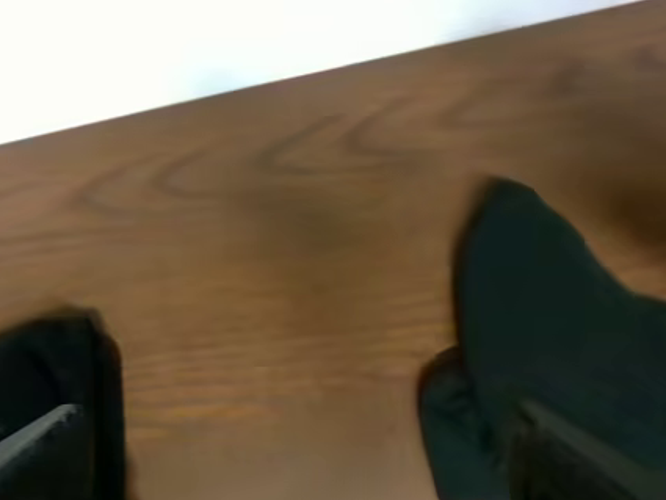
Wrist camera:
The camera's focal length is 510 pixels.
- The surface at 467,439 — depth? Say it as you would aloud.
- Forty-two centimetres.
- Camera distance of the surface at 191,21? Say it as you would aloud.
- Forty-eight centimetres.
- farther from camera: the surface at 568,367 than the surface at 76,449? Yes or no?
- Yes.
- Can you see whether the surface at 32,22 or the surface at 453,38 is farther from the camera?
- The surface at 453,38.
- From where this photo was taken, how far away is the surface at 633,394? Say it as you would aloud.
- Forty-three centimetres.
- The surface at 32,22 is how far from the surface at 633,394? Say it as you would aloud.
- Sixty-one centimetres.
